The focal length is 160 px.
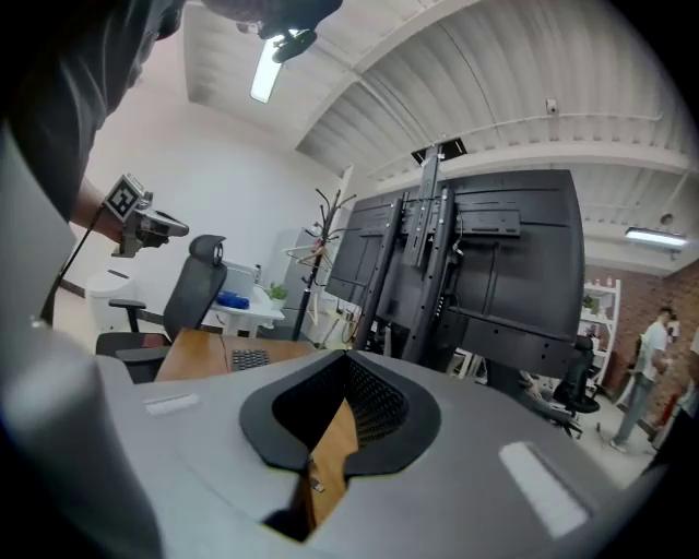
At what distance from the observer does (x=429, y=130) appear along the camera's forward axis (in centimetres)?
133.0

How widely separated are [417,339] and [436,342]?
0.113m

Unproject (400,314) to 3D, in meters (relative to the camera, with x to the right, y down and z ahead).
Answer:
(0.190, 0.148, 0.592)

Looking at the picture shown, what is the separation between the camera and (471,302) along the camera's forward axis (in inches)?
17.34

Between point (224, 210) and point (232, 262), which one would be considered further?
point (224, 210)

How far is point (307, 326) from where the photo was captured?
1855 millimetres

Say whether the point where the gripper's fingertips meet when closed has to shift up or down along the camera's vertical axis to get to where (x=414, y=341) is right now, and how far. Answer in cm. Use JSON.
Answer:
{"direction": "down", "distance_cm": 13.4}

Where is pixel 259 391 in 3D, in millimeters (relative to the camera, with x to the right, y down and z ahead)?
(-38, 49, 56)

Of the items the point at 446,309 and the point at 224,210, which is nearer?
the point at 446,309

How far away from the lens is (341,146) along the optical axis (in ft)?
6.497

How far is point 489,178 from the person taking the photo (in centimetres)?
47.9

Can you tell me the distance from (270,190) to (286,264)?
3.597ft

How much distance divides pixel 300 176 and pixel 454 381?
256.4 centimetres

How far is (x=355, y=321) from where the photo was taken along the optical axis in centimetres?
176.5

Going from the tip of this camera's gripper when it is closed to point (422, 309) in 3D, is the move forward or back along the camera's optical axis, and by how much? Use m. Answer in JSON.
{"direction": "forward", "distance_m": 0.333}

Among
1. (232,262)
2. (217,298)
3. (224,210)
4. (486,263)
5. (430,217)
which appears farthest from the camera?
(224,210)

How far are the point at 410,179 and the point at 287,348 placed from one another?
8.149ft

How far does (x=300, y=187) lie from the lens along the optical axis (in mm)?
2077

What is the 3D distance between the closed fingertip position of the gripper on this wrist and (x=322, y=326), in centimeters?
231.6

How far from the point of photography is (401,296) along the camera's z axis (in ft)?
2.009

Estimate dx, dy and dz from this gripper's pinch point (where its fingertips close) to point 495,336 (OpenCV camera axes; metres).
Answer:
(0.407, 0.116, 0.242)

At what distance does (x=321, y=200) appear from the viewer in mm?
2291

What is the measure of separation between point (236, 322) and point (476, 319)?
1189mm

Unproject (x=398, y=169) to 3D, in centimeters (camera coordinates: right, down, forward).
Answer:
(72.4, -158.0, 215.3)

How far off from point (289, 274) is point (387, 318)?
3.894 ft

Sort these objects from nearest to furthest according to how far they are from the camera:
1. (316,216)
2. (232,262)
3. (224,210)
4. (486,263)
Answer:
(486,263)
(232,262)
(224,210)
(316,216)

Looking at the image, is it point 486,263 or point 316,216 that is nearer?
point 486,263
